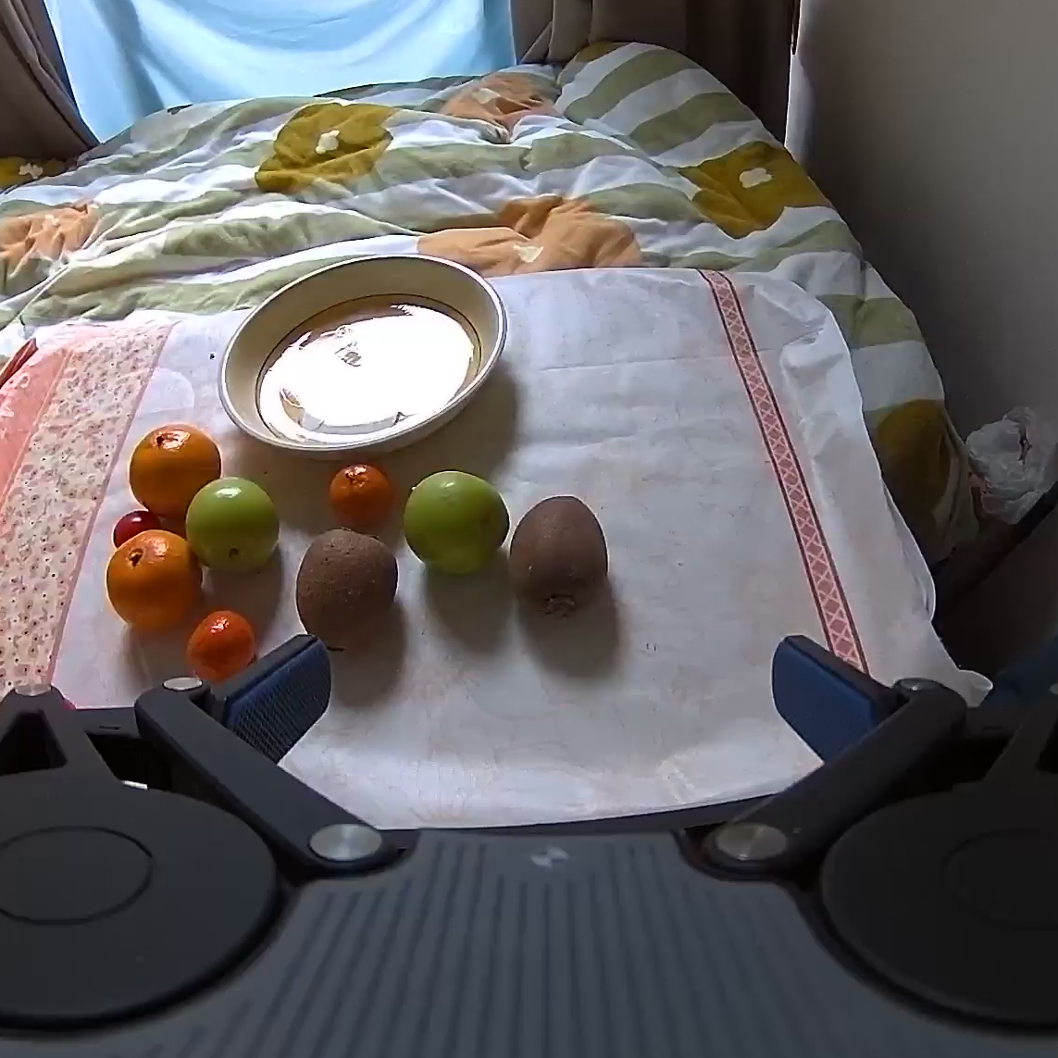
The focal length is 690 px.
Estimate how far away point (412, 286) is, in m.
0.515
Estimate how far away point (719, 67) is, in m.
1.318
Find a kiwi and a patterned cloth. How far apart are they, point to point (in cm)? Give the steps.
Kiwi: at (559, 550), depth ≈ 34.1 cm
Patterned cloth: at (616, 157), depth ≈ 94.5 cm
Gap across the image ≈ 51.9 cm
Depth gap = 94.5 - 34.1 = 60.4 cm
Distance = √(gap across the image² + depth gap²) = √(51.9² + 60.4²) = 79.6 cm
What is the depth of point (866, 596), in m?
0.341
